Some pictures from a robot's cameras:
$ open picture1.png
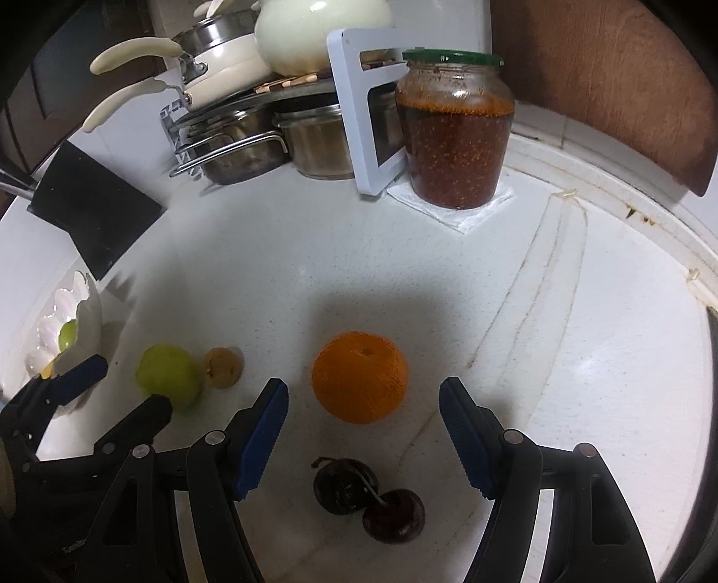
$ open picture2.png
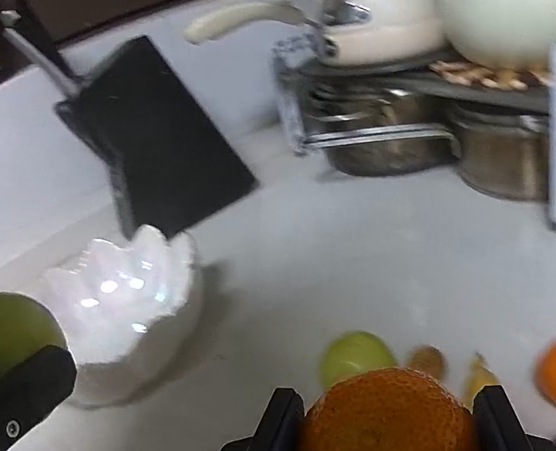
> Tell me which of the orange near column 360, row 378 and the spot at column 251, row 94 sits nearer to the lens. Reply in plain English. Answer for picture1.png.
The orange near column 360, row 378.
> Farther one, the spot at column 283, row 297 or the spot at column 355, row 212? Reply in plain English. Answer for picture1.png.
The spot at column 355, row 212 is further away.
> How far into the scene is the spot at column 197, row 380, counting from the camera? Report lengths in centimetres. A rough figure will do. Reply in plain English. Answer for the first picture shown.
Close to 16 cm.
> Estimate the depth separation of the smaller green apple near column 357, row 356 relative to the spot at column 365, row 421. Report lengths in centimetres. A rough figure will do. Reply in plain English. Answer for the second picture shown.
17 cm behind.
